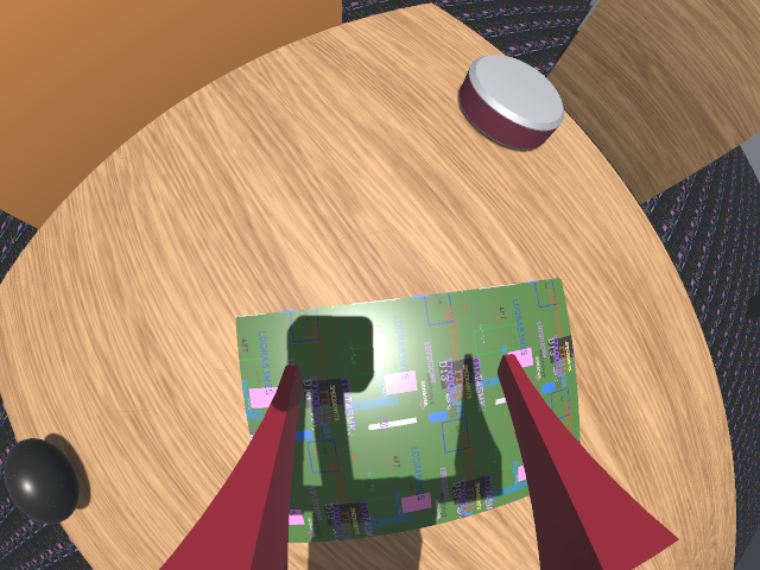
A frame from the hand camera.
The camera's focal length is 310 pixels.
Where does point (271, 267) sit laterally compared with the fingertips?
71 mm left.

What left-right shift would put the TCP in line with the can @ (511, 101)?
91 mm right.

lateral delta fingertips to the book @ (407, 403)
5 mm right.

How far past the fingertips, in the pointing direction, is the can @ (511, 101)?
Approximately 150 mm.

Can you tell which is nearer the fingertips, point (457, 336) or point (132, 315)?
Point (457, 336).

